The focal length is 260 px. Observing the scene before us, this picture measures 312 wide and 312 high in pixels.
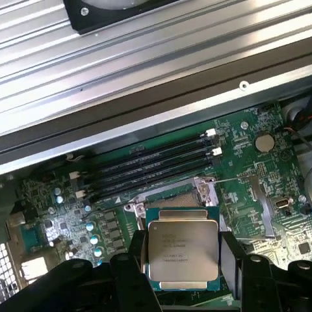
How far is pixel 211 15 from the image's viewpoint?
0.305 meters

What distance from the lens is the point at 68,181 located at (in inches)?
11.20

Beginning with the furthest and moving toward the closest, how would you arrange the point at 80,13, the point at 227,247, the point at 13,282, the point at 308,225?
the point at 80,13, the point at 308,225, the point at 13,282, the point at 227,247

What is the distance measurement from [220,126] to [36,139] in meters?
0.198

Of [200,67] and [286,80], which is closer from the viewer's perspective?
[286,80]

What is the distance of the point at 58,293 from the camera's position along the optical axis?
8.4cm

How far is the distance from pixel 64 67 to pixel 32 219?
0.591 ft

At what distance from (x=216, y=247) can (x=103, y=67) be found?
253mm

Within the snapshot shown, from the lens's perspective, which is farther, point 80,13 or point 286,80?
point 80,13

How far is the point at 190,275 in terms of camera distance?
0.134 metres

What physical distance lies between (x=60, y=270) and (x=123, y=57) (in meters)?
0.268

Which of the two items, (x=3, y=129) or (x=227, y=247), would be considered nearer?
(x=227, y=247)

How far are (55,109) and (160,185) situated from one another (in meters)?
0.157

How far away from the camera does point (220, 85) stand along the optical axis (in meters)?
0.127

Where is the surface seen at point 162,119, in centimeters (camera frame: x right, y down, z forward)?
(0.3, -1.8, 12.9)

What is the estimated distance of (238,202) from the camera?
274 millimetres

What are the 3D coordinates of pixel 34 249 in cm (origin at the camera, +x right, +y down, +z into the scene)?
(-13.1, 10.1, 27.7)

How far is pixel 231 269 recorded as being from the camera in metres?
0.113

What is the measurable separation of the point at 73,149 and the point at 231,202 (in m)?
0.197

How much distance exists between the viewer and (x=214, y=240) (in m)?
0.136

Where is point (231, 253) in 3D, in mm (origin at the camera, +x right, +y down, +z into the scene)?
(34, 44, 114)

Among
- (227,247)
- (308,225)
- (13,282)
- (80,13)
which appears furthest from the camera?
(80,13)

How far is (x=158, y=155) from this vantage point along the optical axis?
278 millimetres
